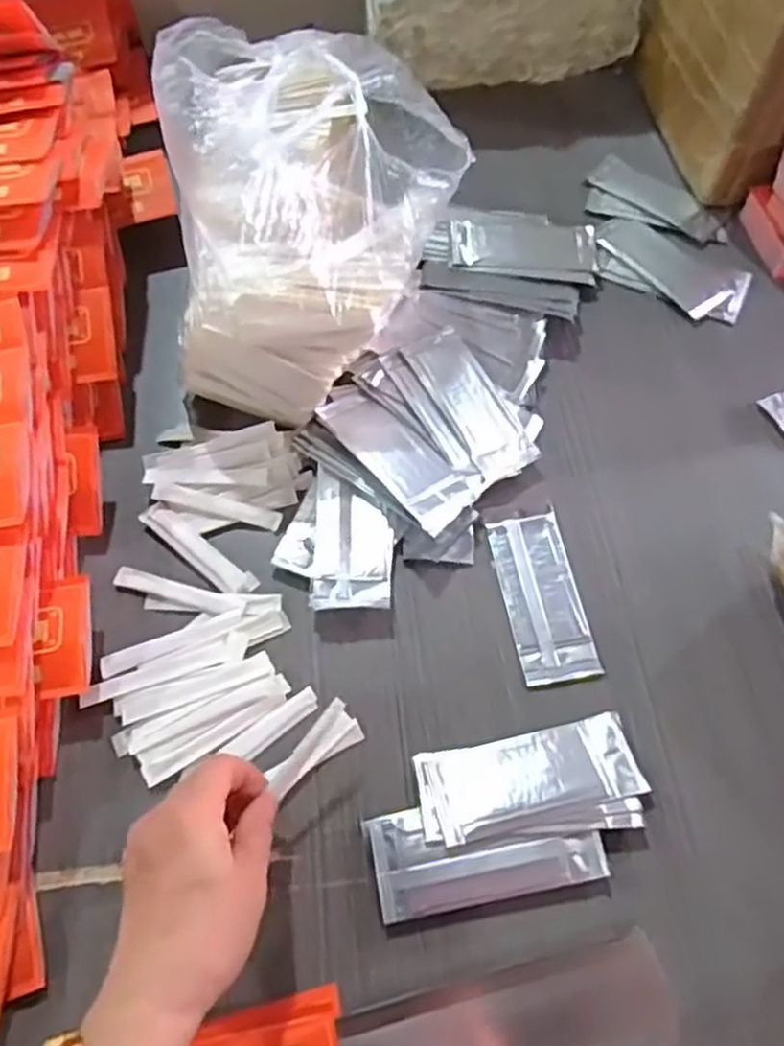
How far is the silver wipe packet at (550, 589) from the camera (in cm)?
49.3
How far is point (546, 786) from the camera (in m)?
0.43
